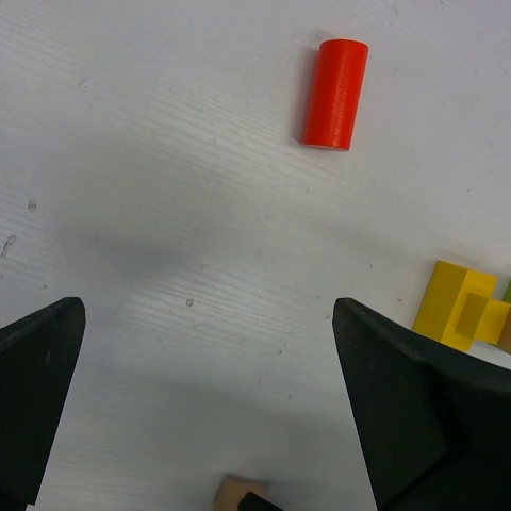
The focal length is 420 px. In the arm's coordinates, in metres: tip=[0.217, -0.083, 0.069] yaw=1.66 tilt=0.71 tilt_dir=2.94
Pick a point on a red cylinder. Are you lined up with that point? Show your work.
Red cylinder: at (342, 58)
Spot straight below the gripper: (175, 281)
Gap right in the image ≈ 0.078 m
Gap up in the image ≈ 0.111 m
Image right, in the arm's axes = (cos(yaw), sin(yaw)) = (cos(1.66), sin(1.66)) = (-0.089, 0.996)
Image up, in the arm's axes = (-sin(yaw), cos(yaw)) = (-0.996, -0.089)
Move = gap right × image right + gap up × image up = 0.078 × (-0.089, 0.996) + 0.111 × (-0.996, -0.089) = (-0.117, 0.068) m
Goal = tip + move = (0.217, -0.083) + (-0.117, 0.068) = (0.100, -0.015) m
Length of the move = √((-0.117)² + 0.068²) = 0.135 m
Lined up (within 0.02 m)? 0.135 ≥ 0.02, so no
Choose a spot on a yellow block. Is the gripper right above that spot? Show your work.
Yellow block: at (483, 314)
Spot straight below the gripper: (175, 281)
Gap right in the image ≈ 0.173 m
Gap up in the image ≈ -0.020 m
Image right, in the arm's axes = (cos(yaw), sin(yaw)) = (cos(1.66), sin(1.66)) = (-0.089, 0.996)
Image up, in the arm's axes = (-sin(yaw), cos(yaw)) = (-0.996, -0.089)
Move = gap right × image right + gap up × image up = 0.173 × (-0.089, 0.996) + (-0.020) × (-0.996, -0.089) = (0.005, 0.174) m
Goal = tip + move = (0.217, -0.083) + (0.005, 0.174) = (0.222, 0.091) m
Length of the move = √(0.005² + 0.174²) = 0.174 m
Lined up (within 0.02 m)? 0.174 ≥ 0.02, so no
